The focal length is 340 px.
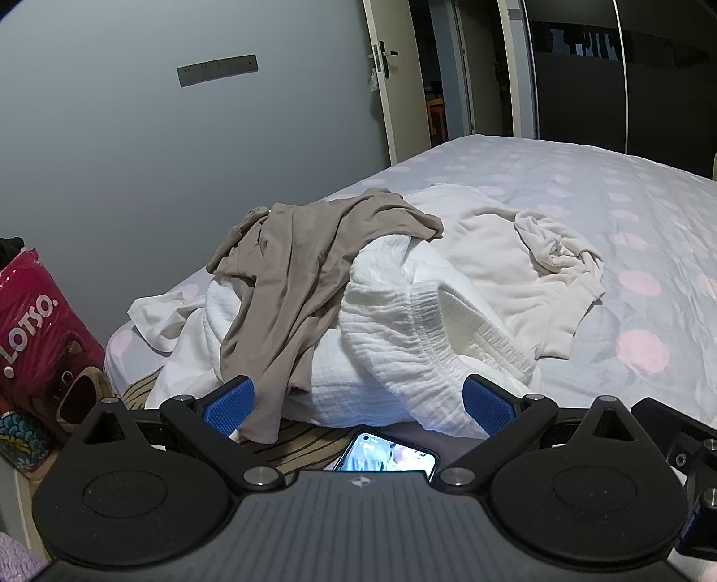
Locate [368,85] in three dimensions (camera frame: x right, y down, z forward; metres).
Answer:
(0.041, -1.261, 1.681)

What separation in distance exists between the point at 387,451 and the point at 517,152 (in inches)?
46.84

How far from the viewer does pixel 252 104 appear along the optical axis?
128.4 centimetres

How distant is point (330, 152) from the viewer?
65.63 inches

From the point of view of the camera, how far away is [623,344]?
0.28 m

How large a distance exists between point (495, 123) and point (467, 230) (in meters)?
3.51

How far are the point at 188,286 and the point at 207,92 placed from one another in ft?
3.53

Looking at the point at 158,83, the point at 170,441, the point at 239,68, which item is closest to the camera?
the point at 170,441

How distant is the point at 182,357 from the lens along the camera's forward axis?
36.1 cm

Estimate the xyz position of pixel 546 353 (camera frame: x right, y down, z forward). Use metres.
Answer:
(0.182, 0.052, 0.294)

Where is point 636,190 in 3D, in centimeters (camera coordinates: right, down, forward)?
(77.1, -30.9, 66.6)

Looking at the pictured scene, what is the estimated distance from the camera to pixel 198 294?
0.53 m

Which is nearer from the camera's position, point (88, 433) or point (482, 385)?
point (88, 433)

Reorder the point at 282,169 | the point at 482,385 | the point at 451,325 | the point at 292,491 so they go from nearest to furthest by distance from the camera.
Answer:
the point at 292,491
the point at 482,385
the point at 451,325
the point at 282,169

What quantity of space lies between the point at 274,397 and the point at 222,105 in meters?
1.43

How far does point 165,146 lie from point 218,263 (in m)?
1.08

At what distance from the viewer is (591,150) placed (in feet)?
3.52

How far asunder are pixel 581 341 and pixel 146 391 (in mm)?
507

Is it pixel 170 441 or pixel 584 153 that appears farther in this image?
pixel 584 153

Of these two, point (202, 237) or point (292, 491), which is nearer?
point (292, 491)

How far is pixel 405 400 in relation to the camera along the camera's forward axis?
0.20m

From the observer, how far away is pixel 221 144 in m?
1.25

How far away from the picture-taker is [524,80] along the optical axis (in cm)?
181.4
